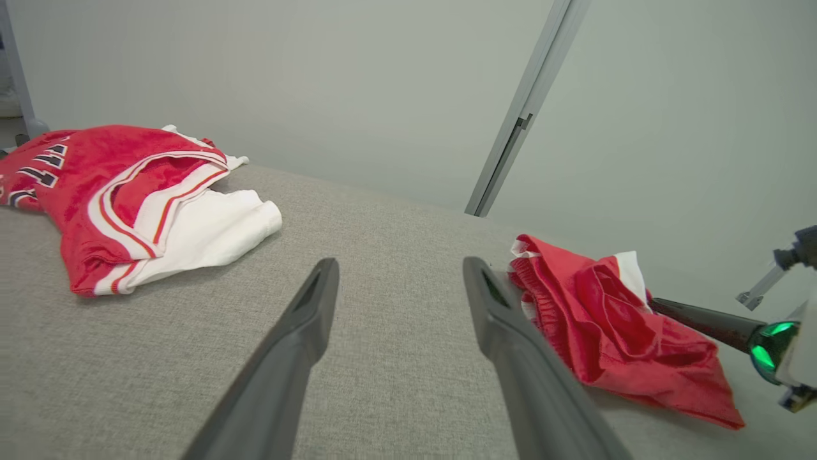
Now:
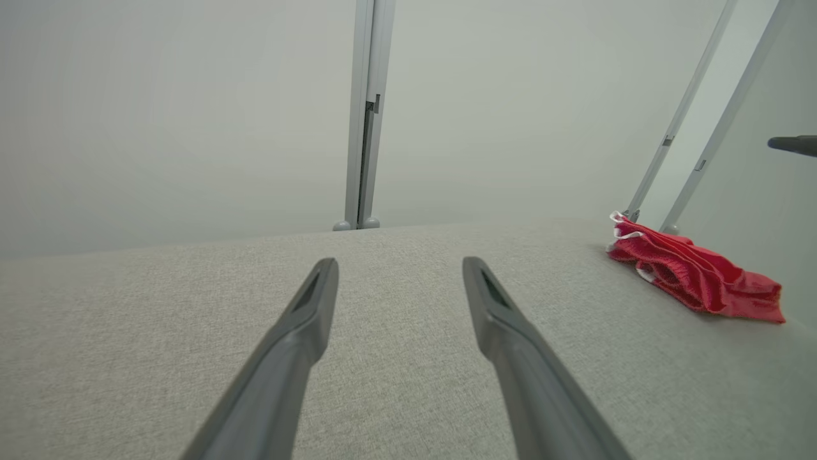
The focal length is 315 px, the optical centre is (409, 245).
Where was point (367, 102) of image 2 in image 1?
[519, 118]
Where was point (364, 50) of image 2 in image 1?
[532, 76]
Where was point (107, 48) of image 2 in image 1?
[349, 38]
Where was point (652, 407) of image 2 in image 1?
hidden
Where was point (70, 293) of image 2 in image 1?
[318, 196]
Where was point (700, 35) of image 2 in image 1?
out of view
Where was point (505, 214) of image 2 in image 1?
[612, 253]
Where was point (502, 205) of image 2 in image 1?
[611, 243]
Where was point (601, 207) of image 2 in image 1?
[718, 280]
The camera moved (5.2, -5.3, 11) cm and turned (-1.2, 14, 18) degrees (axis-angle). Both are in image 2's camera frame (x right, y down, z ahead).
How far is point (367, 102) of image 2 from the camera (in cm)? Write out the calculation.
Match in image 1: (519, 118)
Lens distortion: small
Without the rotation = (519, 118) rotated by (1.2, -14, -18) degrees = (396, 100)
Disparity in x = 396 − 367 = 29 px
Pixels from centre = 396 − 409 = -13 px
Depth = (focal length × move right − pixels from centre × move ahead) / disparity = (315 × 5.2 − (-13) × 11) / 29 = (1638 − (-143)) / 29 = 1781 / 29 = 61.4 cm
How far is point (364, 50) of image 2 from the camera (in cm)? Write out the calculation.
Match in image 1: (532, 76)
Lens distortion: small
Without the rotation = (532, 76) rotated by (1.2, -14, -18) degrees = (396, 58)
Disparity in x = 396 − 364 = 32 px
Pixels from centre = 396 − 409 = -13 px
Depth = (focal length × move right − pixels from centre × move ahead) / disparity = (315 × 5.2 − (-13) × 11) / 32 = (1638 − (-143)) / 32 = 1781 / 32 = 55.7 cm
